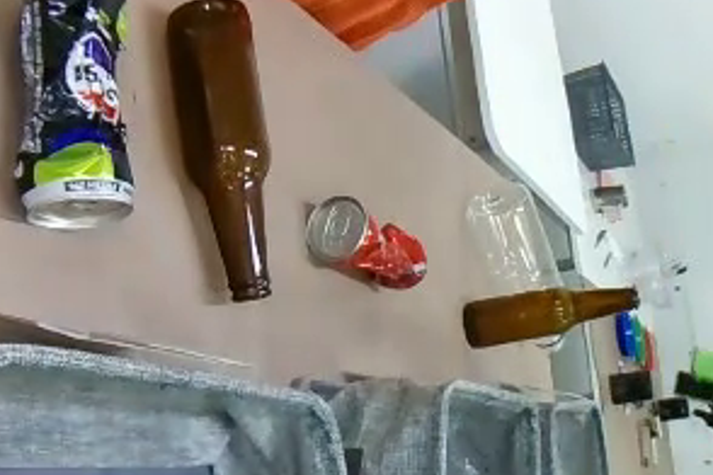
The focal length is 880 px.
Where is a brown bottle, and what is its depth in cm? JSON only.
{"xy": [219, 107], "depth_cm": 51.2}
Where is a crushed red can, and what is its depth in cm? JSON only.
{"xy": [348, 241], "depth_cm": 66.2}
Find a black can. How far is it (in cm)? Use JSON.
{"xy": [73, 163], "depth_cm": 38.7}
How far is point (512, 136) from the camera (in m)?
1.355
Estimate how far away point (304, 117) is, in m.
0.690
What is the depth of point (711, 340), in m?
3.646
